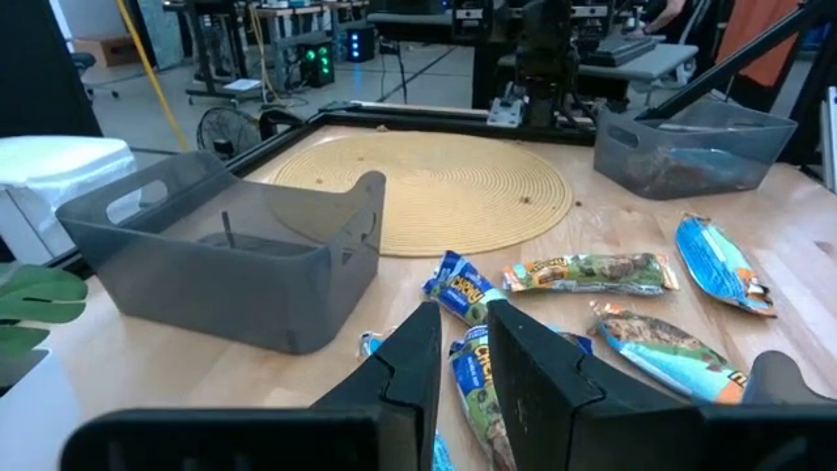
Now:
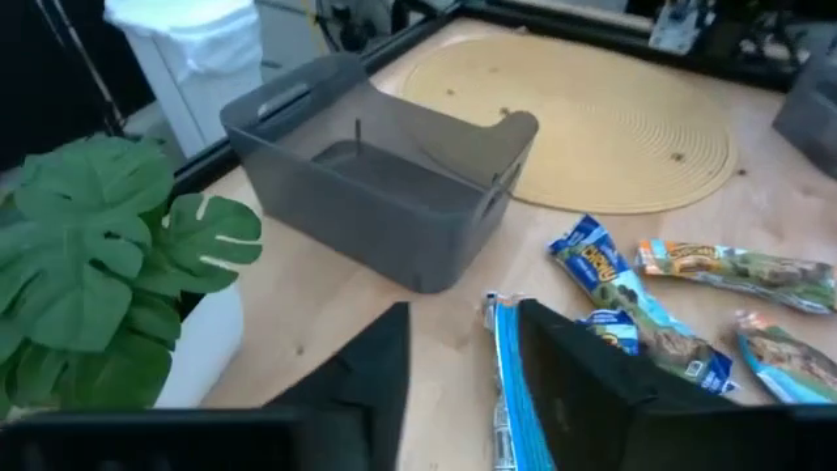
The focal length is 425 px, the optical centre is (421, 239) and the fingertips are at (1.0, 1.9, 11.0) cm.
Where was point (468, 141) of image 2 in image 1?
[331, 209]
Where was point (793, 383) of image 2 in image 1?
[648, 351]
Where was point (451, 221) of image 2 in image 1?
[307, 262]
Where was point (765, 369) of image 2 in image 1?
[625, 346]
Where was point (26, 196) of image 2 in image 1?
out of view
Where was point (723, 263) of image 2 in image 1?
[572, 268]
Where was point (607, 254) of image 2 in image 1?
[471, 279]
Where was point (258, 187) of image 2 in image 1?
[114, 292]
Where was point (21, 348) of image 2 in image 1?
out of view
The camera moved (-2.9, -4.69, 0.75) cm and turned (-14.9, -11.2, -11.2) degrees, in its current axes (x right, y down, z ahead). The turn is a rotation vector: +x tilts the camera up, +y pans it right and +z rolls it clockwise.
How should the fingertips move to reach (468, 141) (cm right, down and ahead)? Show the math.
Match in image 1: (331, 209)
Lens distortion: small
Corrected for the turn = (331, 209) rotated by (14.9, 11.2, 11.2) degrees = (432, 86)
Shift in y = 86 − 141 = -55 px
Pixels from centre = 86 − 239 = -153 px
Depth = (focal length × move down − pixels from centre × move ahead) ÷ shift = (425 × (-4.69) − (-153) × 0.75) ÷ (-55) = (-1993.25 − (-114.75)) ÷ (-55) = -1878.5 ÷ (-55) = 34.2 cm
Right of the camera = (x − centre x) × depth ÷ focal length = (468 − 421) × 34.2 ÷ 425 = 3.8 cm
Down from the camera = (y − centre y) × depth ÷ focal length = (141 − 239) × 34.2 ÷ 425 = -7.9 cm
Offset = (right, down, depth) − fingertips = (3.8, -7.9, 34.2) − (1.0, 1.9, 11.0) = (2.8, -9.8, 23.2) cm
Would closing now pinch that exact spot? no
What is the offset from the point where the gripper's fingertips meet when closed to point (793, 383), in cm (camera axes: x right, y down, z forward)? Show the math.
Match in image 1: (648, 351)
Lens distortion: small
Corrected for the turn = (648, 351) rotated by (14.9, 11.2, 11.2) degrees = (734, 298)
Shift in y = 298 − 383 = -85 px
Pixels from centre = 298 − 239 = 59 px
Depth = (focal length × move down − pixels from centre × move ahead) ÷ shift = (425 × (-4.69) − 59 × 0.75) ÷ (-85) = (-1993.25 − 44.25) ÷ (-85) = -2037.5 ÷ (-85) = 24.0 cm
Right of the camera ≈ 21.3 cm
Down from the camera ≈ 8.2 cm
Offset = (right, down, depth) − fingertips = (21.3, 8.2, 24.0) − (1.0, 1.9, 11.0) = (20.3, 6.3, 13.0) cm
Would closing now pinch that exact spot? no
